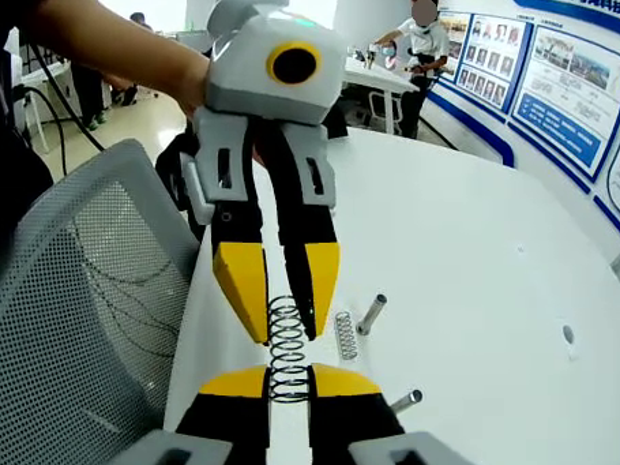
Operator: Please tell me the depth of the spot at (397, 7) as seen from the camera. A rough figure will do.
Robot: 130 inches
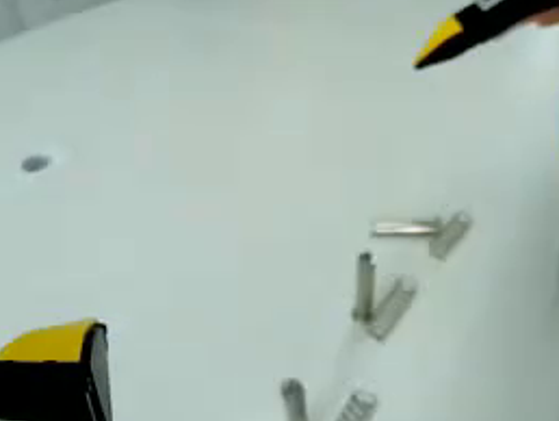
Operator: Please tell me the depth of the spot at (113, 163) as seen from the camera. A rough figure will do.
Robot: 19 inches
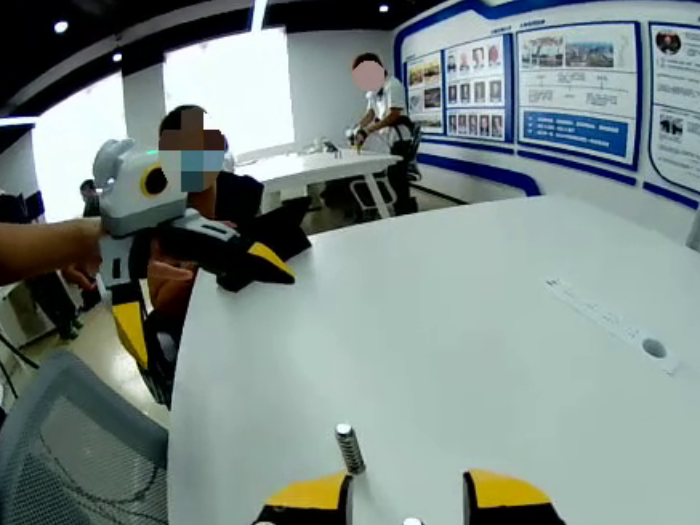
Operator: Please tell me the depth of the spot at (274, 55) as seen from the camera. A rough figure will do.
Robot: 153 inches
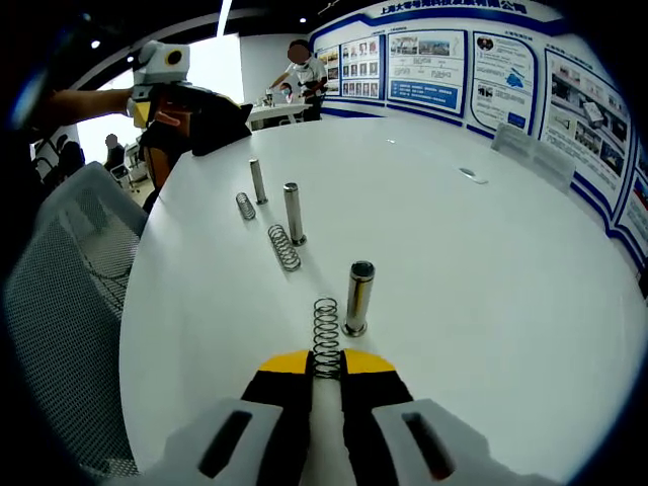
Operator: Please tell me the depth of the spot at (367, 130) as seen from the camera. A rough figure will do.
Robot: 24 inches
